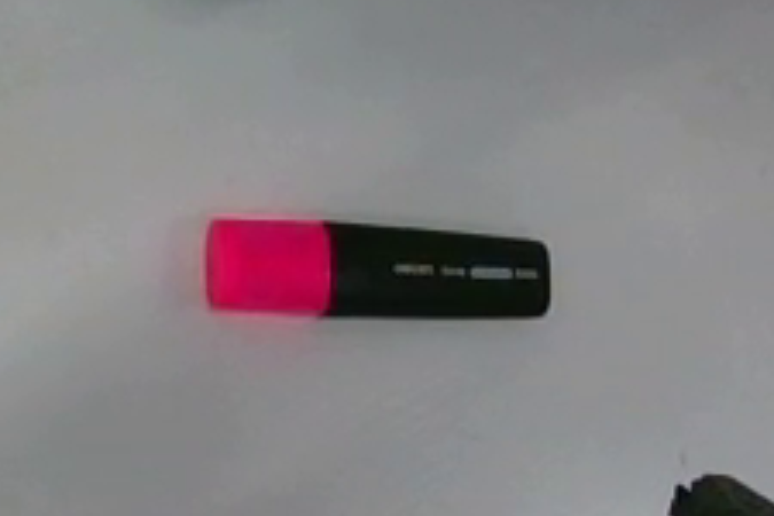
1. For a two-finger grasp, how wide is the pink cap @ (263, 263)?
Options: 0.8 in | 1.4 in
1.4 in
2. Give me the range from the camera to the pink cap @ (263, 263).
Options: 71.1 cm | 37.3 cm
37.3 cm
